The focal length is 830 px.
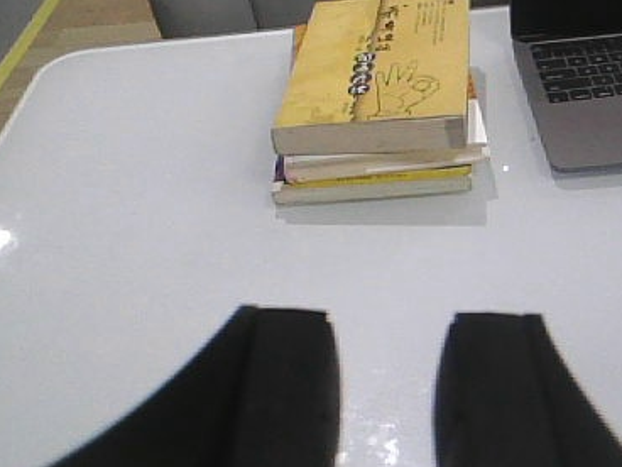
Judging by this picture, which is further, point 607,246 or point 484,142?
point 484,142

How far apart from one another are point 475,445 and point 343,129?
0.528 m

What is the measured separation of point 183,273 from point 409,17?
0.298 meters

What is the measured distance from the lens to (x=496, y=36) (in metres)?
0.802

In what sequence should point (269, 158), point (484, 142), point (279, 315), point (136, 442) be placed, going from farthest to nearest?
point (269, 158)
point (484, 142)
point (279, 315)
point (136, 442)

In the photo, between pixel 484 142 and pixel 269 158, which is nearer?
pixel 484 142

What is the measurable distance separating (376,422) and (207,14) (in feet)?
2.311

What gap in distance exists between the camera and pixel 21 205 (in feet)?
2.295

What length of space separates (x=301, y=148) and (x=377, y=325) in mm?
159

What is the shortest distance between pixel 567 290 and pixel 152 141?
1.282ft

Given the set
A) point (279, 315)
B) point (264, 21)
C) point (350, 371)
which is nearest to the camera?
point (279, 315)

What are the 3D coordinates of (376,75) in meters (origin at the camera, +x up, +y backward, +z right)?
(0.125, -0.646, 0.051)

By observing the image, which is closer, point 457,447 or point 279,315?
point 457,447

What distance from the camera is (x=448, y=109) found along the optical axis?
588 millimetres

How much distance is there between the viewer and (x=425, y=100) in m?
0.604

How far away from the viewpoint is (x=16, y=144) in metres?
0.773

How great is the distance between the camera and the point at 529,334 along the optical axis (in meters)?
0.108

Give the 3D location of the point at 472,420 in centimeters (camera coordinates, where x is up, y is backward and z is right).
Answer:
(-2.0, -9.0, 1.7)

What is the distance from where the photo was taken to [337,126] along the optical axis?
605 millimetres

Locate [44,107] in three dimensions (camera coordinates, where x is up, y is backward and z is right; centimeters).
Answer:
(12.2, -82.0, -25.3)

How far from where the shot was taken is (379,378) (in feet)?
1.650

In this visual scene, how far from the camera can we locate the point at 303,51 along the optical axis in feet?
2.298

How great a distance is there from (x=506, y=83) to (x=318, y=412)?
2.228 feet
